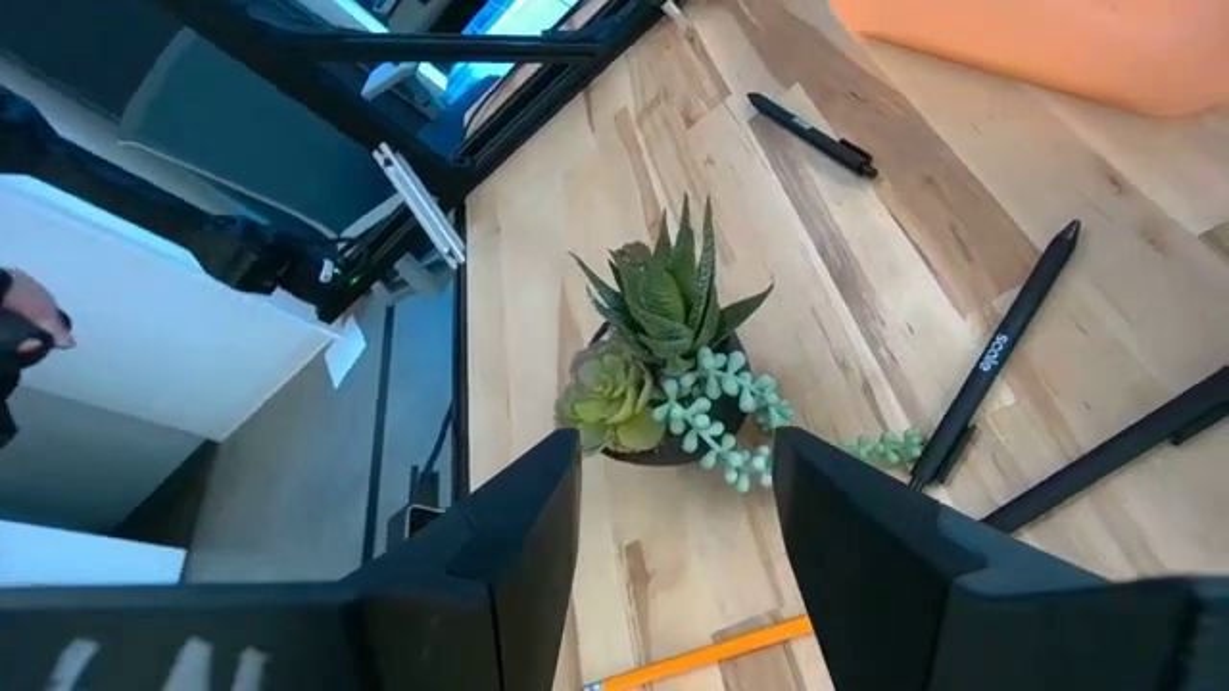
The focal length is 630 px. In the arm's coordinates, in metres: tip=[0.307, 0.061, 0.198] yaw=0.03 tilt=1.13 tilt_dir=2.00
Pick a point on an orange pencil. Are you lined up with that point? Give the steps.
Orange pencil: at (788, 630)
Spot straight below the gripper: (1001, 635)
Gap right in the picture ≈ -0.086 m
Gap up in the picture ≈ 0.013 m
Picture right, in the arm's axes = (cos(yaw), sin(yaw)) = (cos(0.03), sin(0.03)) = (1.000, 0.030)
Picture up, in the arm's axes = (-sin(yaw), cos(yaw)) = (-0.030, 1.000)
Move = gap right × picture right + gap up × picture up = -0.086 × (1.000, 0.030) + 0.013 × (-0.030, 1.000) = (-0.086, 0.010) m
Goal = tip + move = (0.307, 0.061) + (-0.086, 0.010) = (0.221, 0.071) m
Length of the move = √((-0.086)² + 0.010²) = 0.087 m
Lined up (within 0.02 m)? 0.087 ≥ 0.02, so no
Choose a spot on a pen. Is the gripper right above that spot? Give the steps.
Pen: at (842, 150)
Spot straight below the gripper: (1001, 635)
Gap right in the picture ≈ 0.004 m
Gap up in the picture ≈ 0.268 m
Picture right, in the arm's axes = (cos(yaw), sin(yaw)) = (cos(0.03), sin(0.03)) = (1.000, 0.030)
Picture up, in the arm's axes = (-sin(yaw), cos(yaw)) = (-0.030, 1.000)
Move = gap right × picture right + gap up × picture up = 0.004 × (1.000, 0.030) + 0.268 × (-0.030, 1.000) = (-0.004, 0.268) m
Goal = tip + move = (0.307, 0.061) + (-0.004, 0.268) = (0.303, 0.329) m
Length of the move = √((-0.004)² + 0.268²) = 0.268 m
Lined up (within 0.02 m)? 0.268 ≥ 0.02, so no
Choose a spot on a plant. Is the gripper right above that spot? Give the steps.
Plant: at (663, 313)
Spot straight below the gripper: (1001, 635)
Gap right in the picture ≈ -0.080 m
Gap up in the picture ≈ 0.138 m
Picture right, in the arm's axes = (cos(yaw), sin(yaw)) = (cos(0.03), sin(0.03)) = (1.000, 0.030)
Picture up, in the arm's axes = (-sin(yaw), cos(yaw)) = (-0.030, 1.000)
Move = gap right × picture right + gap up × picture up = -0.080 × (1.000, 0.030) + 0.138 × (-0.030, 1.000) = (-0.084, 0.136) m
Goal = tip + move = (0.307, 0.061) + (-0.084, 0.136) = (0.223, 0.197) m
Length of the move = √((-0.084)² + 0.136²) = 0.160 m
Lined up (within 0.02 m)? 0.160 ≥ 0.02, so no
